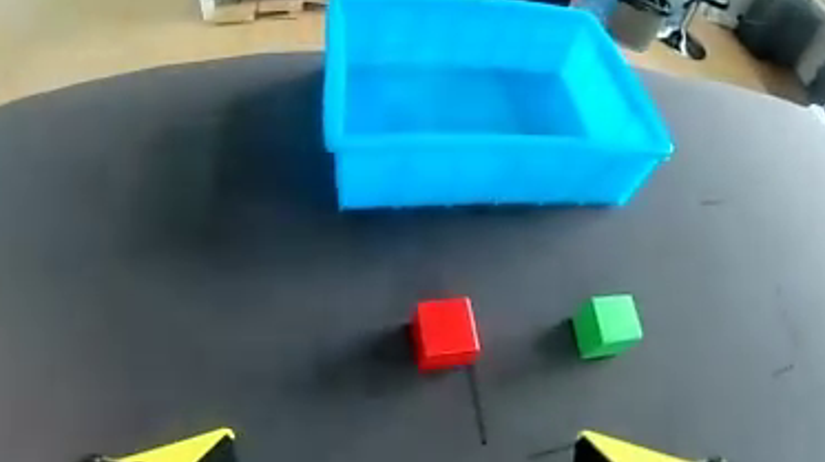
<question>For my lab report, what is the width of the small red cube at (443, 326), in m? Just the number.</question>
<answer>0.033</answer>
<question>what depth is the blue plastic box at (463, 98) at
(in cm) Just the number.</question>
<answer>35.8</answer>
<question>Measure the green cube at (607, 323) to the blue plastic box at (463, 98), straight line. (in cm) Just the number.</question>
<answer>21.3</answer>
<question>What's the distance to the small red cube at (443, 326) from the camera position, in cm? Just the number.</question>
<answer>24.0</answer>
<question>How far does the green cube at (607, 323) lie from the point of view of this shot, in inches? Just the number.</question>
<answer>9.9</answer>
